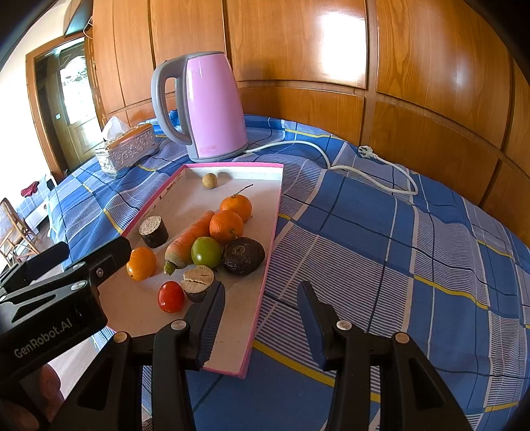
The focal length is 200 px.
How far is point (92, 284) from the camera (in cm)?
6.7
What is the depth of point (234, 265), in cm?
18.9
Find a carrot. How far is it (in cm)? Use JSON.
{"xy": [190, 237], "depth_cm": 20.9}
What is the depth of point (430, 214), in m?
0.264
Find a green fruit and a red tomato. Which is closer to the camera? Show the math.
Green fruit: at (206, 250), depth ≈ 19.0 cm
Red tomato: at (170, 296), depth ≈ 16.3 cm
Comparison: 16.3 < 19.0
Closer to the camera: red tomato
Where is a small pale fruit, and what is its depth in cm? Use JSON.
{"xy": [210, 181], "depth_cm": 30.9}
